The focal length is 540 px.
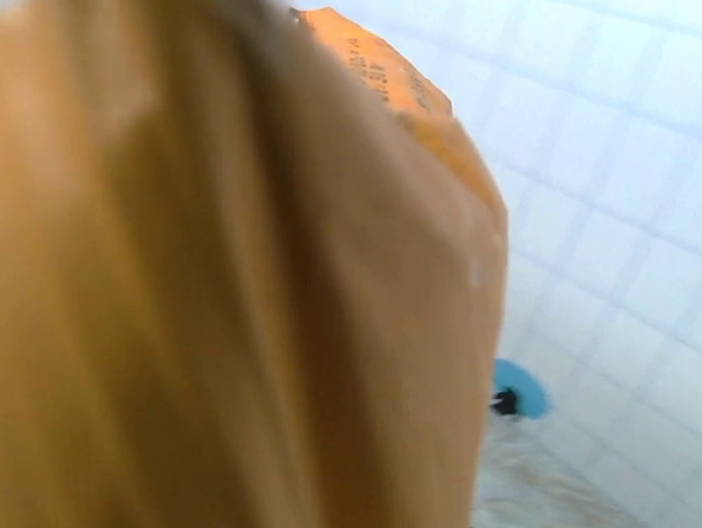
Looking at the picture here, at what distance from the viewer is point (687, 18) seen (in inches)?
17.18

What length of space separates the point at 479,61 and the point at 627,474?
468 millimetres

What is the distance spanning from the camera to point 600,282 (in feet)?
1.807

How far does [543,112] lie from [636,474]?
1.281 ft

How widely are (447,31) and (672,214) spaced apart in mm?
299

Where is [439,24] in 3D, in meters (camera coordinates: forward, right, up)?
(0.598, 0.099, 0.268)

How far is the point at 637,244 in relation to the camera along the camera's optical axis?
1.690ft

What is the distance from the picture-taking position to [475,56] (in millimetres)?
579

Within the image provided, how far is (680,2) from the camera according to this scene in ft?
1.434

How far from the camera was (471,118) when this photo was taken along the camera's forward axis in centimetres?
60.2

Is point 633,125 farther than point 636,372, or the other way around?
point 636,372

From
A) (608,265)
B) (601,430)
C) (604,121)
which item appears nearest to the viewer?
(604,121)

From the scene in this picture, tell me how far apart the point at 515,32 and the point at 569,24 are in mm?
55

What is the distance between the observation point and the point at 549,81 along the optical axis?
531mm

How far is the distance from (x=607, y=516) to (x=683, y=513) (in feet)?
0.236

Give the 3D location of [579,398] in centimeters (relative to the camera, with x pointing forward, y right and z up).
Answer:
(60.3, 25.1, -14.7)

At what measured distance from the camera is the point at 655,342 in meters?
0.528

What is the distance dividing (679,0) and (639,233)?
20.1cm

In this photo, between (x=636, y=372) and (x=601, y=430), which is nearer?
(x=636, y=372)

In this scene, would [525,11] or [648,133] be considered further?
[525,11]

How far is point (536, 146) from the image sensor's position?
558 mm

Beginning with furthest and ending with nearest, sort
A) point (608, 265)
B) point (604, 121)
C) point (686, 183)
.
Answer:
point (608, 265) > point (604, 121) > point (686, 183)

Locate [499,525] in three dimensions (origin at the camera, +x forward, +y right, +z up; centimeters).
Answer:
(53.3, 14.3, -25.3)
